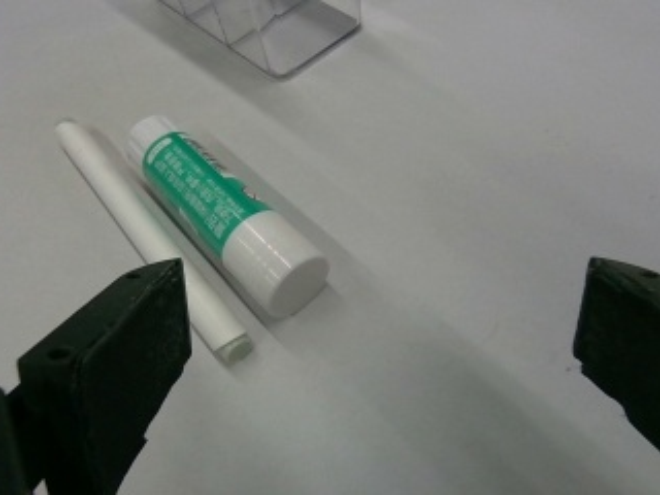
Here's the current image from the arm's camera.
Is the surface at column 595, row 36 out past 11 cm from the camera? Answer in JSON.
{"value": true}
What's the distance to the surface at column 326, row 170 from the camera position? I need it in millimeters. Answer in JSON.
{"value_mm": 185}
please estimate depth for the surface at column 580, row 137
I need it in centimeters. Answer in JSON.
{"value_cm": 17.9}
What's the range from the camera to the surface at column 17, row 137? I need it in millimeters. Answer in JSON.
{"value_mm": 218}
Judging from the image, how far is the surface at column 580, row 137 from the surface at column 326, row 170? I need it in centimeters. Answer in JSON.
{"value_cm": 10.4}
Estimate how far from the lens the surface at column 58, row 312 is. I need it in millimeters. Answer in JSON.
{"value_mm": 165}
